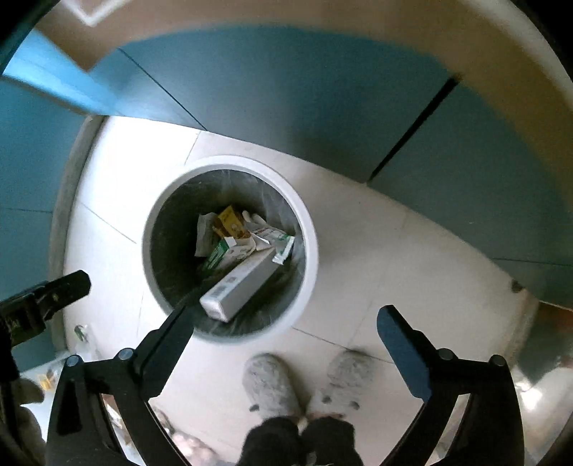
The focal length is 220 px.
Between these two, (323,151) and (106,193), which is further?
(106,193)

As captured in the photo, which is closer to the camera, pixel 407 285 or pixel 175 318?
pixel 175 318

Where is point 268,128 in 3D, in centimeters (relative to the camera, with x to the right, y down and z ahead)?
(-2.7, -18.5, 32.3)

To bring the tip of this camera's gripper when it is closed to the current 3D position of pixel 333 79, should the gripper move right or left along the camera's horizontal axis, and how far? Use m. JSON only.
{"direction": "right", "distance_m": 0.037}

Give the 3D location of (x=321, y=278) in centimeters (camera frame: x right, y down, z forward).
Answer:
(8.0, 7.9, 48.4)

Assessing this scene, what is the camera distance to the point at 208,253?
1.292 ft

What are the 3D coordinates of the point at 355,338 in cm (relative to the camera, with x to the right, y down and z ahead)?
(16.8, 22.9, 48.0)

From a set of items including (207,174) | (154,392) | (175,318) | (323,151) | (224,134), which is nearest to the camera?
(154,392)

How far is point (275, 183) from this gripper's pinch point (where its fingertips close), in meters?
0.148

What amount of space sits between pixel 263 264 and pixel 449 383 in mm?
339

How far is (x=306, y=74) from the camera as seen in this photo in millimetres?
144

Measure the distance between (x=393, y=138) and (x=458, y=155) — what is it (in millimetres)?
72

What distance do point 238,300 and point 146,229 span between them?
0.174 m

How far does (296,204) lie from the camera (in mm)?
229

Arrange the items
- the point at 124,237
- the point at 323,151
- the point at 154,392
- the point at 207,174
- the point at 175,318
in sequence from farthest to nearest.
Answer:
the point at 124,237 > the point at 323,151 > the point at 207,174 > the point at 175,318 > the point at 154,392

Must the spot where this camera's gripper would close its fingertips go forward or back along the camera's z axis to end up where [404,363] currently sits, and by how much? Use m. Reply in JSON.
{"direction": "back", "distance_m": 0.050}

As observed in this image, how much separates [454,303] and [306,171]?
19.94 inches

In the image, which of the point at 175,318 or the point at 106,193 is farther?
the point at 106,193

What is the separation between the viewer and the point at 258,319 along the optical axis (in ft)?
0.992

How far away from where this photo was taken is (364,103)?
0.154m

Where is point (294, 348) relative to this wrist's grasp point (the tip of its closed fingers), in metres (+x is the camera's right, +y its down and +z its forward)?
(0.021, 0.225, 0.374)

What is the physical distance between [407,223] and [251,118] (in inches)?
15.14

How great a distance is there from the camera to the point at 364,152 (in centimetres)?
26.5

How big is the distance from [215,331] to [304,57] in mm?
331

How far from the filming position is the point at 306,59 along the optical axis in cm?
12.3

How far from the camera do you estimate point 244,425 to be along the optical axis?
1.783 ft

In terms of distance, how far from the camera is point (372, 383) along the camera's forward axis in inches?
18.78
